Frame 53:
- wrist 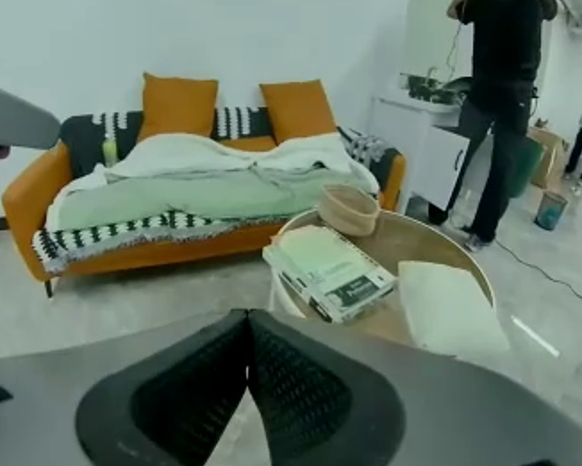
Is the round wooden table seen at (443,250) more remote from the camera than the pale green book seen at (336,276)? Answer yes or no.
Yes.
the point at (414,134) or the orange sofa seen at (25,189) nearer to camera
The orange sofa seen at (25,189).
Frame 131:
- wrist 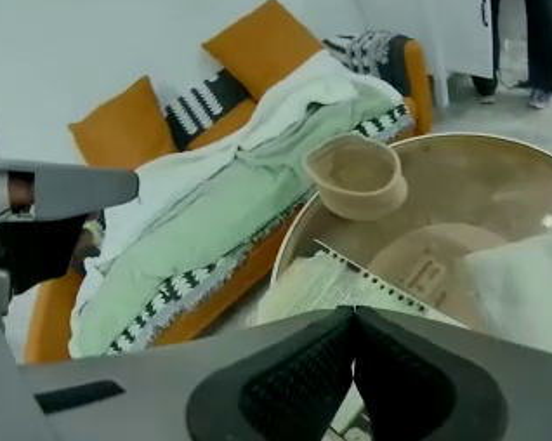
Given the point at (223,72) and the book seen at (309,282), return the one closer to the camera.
The book seen at (309,282).
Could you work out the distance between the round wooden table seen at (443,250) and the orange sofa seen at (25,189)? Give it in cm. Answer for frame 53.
141 centimeters.
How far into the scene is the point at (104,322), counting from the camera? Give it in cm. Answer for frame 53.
92 centimeters.
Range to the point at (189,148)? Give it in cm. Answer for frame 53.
110 centimeters.
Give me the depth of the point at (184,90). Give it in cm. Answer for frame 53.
108 centimeters.
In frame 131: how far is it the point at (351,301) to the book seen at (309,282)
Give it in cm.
7 centimeters.
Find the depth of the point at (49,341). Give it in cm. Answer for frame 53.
78 centimeters.
